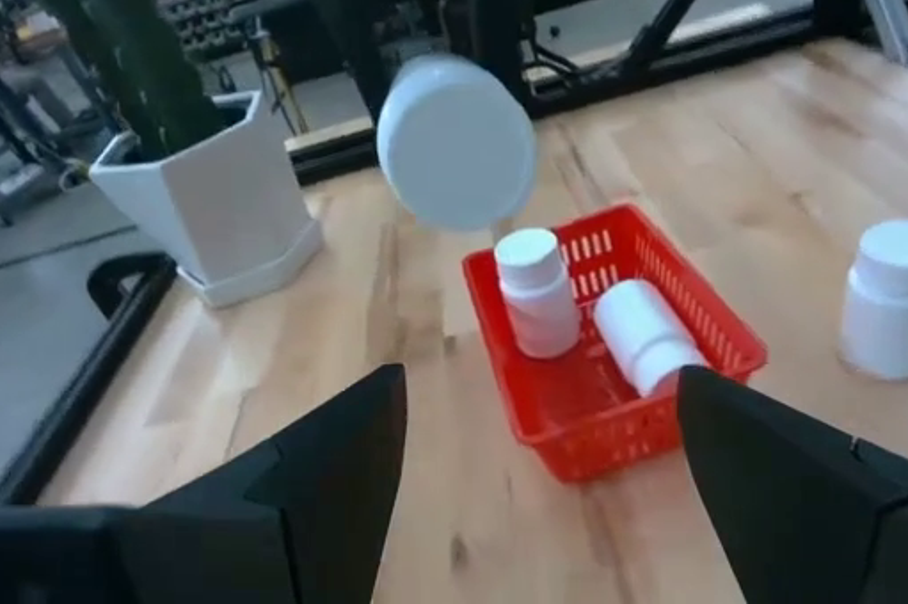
The width of the white bottle cap @ (454, 127) is four centimetres.
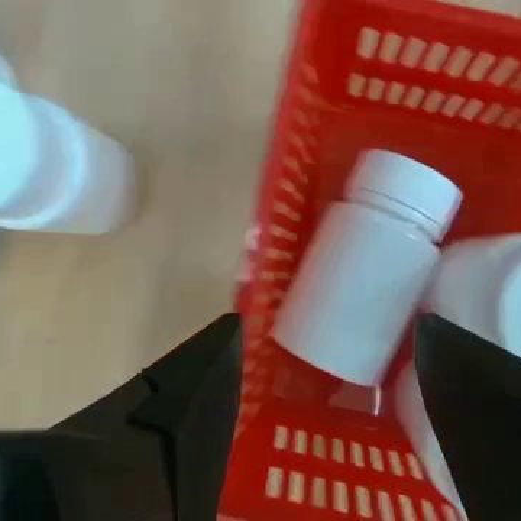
The width of the bottle @ (372, 253) is four centimetres.
